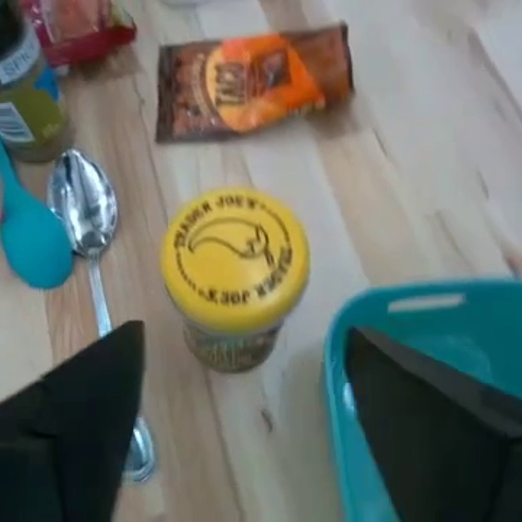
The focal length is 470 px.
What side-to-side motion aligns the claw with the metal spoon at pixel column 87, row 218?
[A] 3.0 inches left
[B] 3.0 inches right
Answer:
A
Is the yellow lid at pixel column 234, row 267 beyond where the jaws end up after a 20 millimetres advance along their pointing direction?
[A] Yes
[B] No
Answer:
A
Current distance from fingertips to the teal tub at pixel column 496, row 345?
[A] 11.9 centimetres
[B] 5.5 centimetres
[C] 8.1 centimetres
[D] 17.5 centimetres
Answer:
D
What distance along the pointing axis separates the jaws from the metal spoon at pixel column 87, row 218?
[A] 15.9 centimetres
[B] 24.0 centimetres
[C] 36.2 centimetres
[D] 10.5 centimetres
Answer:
A
